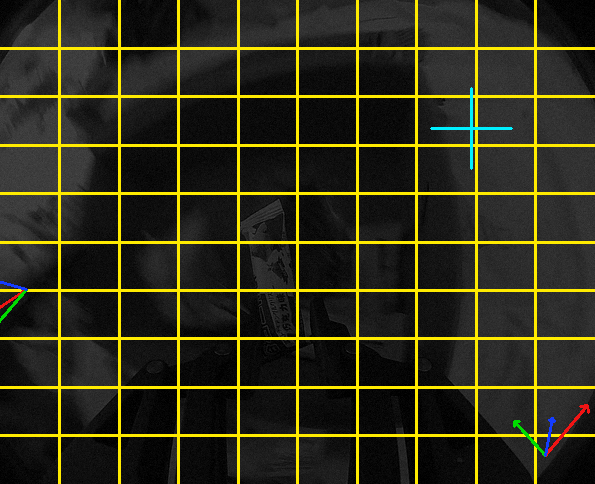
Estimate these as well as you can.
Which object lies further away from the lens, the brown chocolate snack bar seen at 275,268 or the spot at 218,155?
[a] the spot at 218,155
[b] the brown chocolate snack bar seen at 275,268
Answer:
[a] the spot at 218,155
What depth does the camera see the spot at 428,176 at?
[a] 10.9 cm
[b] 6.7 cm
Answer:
[a] 10.9 cm
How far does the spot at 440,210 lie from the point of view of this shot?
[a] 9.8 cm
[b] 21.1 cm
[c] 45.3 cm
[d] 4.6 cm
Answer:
[a] 9.8 cm
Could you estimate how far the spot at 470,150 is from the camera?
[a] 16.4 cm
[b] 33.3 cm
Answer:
[a] 16.4 cm
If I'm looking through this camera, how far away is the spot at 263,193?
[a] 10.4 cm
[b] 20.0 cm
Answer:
[b] 20.0 cm
